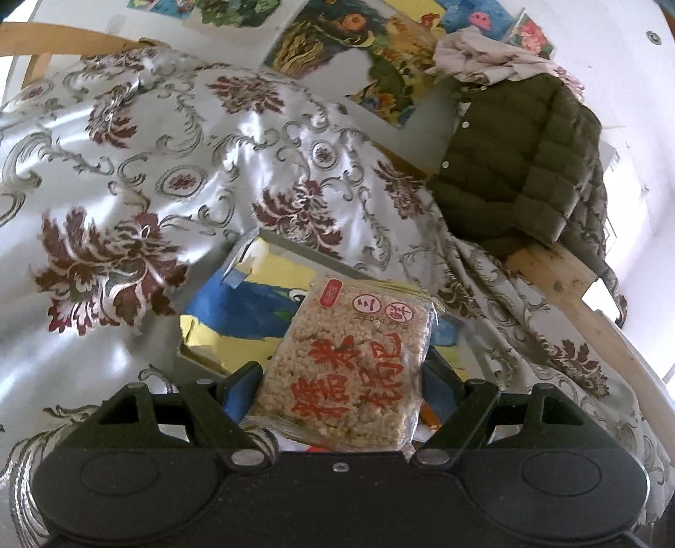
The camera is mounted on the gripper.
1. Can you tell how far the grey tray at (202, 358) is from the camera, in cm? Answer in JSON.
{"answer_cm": 18.7}
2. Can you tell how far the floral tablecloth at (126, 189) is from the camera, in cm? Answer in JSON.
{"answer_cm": 29.1}
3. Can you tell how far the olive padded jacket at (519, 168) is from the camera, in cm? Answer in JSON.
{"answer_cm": 67.6}
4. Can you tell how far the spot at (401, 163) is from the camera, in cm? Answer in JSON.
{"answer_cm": 100.4}
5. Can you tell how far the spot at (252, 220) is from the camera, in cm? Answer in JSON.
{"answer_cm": 41.2}
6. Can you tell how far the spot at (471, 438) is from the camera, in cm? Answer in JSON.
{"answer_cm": 6.3}
